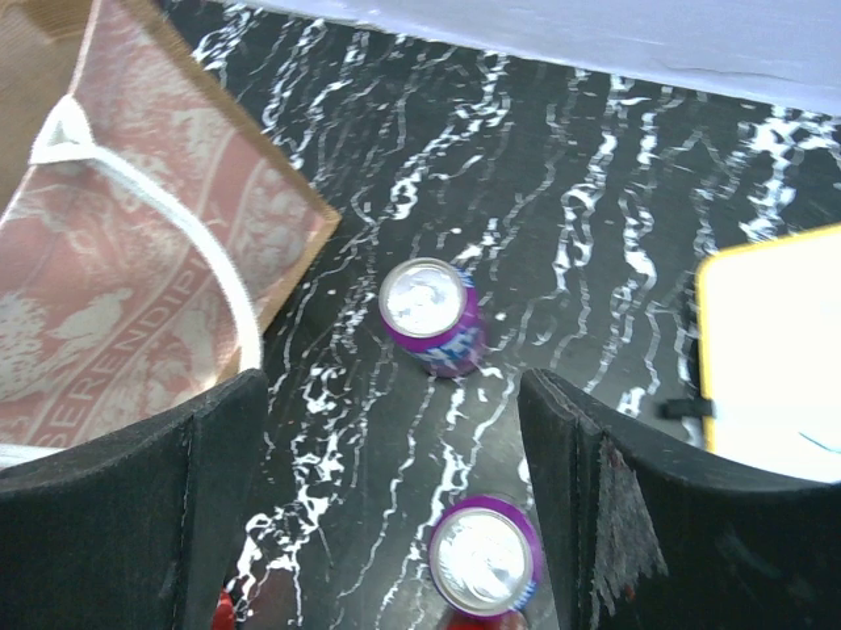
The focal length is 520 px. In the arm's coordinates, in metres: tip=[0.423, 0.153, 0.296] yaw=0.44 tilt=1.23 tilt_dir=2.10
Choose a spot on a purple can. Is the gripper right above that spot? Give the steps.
Purple can: at (427, 295)
Going straight down, the gripper lands at: (486, 456)
Gap right in the picture ≈ -0.022 m
Gap up in the picture ≈ 0.091 m
Picture right, in the arm's axes = (cos(yaw), sin(yaw)) = (cos(0.44), sin(0.44)) = (0.905, 0.426)
Picture up, in the arm's axes = (-sin(yaw), cos(yaw)) = (-0.426, 0.905)
Move = gap right · picture right + gap up · picture up = -0.022 · (0.905, 0.426) + 0.091 · (-0.426, 0.905) = (-0.059, 0.073) m
Goal = tip + move = (0.423, 0.153) + (-0.059, 0.073) = (0.364, 0.226) m
Distance to move = √((-0.059)² + 0.073²) = 0.094 m
Lined up (within 0.02 m)? 0.094 ≥ 0.02, so no
